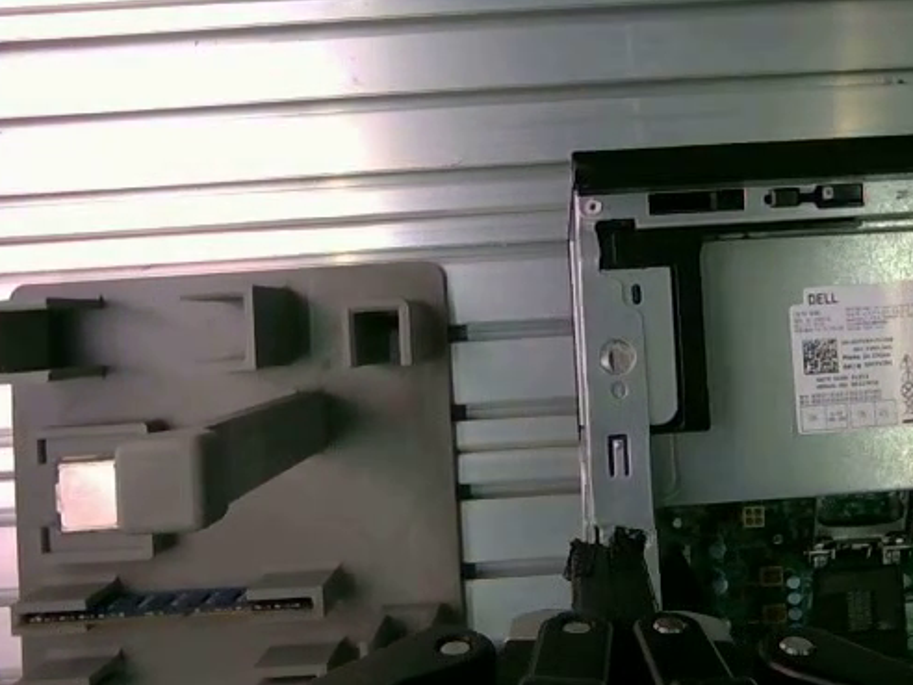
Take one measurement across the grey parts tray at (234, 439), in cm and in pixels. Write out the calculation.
Physical span ≈ 21.8 cm
Edge pixels: (18, 499), (453, 470)
Span in pixels = √((453 − 18)² + (499 − 470)²) = 436 px
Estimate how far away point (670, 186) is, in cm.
20.5
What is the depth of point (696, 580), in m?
0.348
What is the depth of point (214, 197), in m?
0.376
